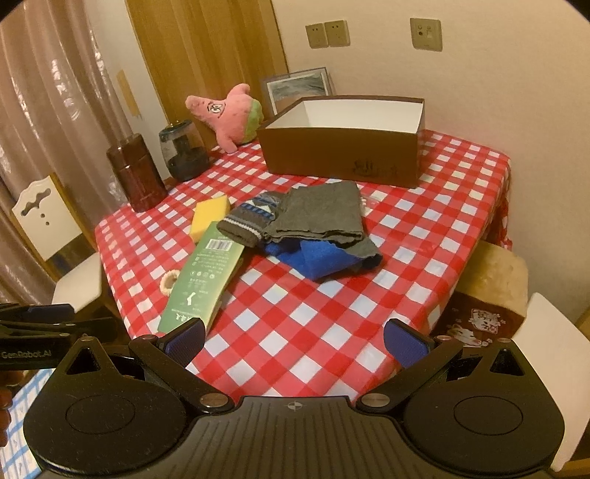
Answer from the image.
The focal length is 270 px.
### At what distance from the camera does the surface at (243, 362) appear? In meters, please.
About 0.314m

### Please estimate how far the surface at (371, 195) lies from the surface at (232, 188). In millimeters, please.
About 321mm

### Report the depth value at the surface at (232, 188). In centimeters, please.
About 62.2cm

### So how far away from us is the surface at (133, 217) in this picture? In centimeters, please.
About 64.0cm

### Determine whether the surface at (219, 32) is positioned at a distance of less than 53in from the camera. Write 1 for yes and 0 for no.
1

